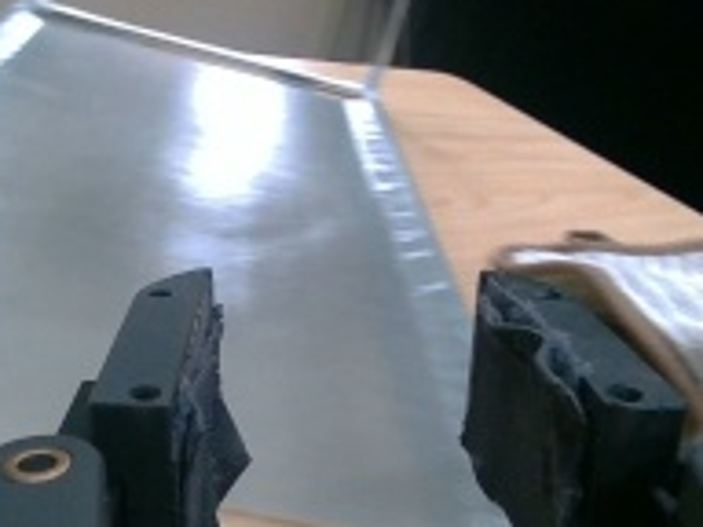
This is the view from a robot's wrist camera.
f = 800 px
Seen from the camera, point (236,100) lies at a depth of 21 inches.
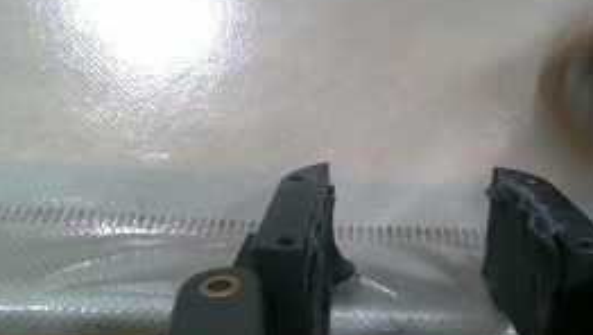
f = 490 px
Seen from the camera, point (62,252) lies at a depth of 4 inches.
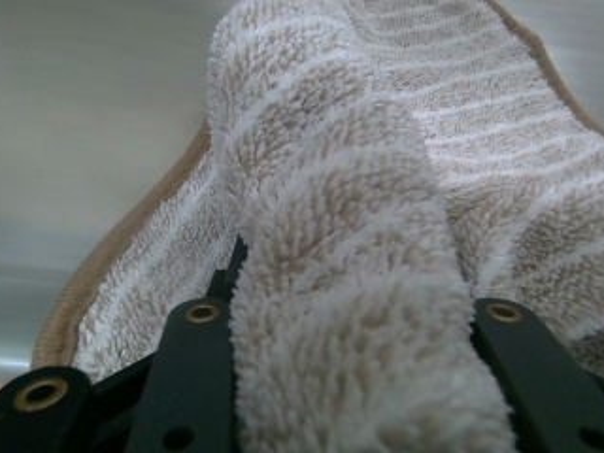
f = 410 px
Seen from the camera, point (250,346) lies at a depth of 3 inches.
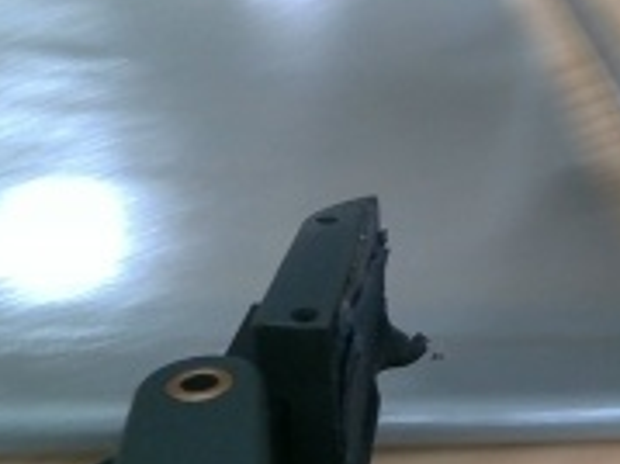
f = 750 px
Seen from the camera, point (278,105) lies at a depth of 10 inches.
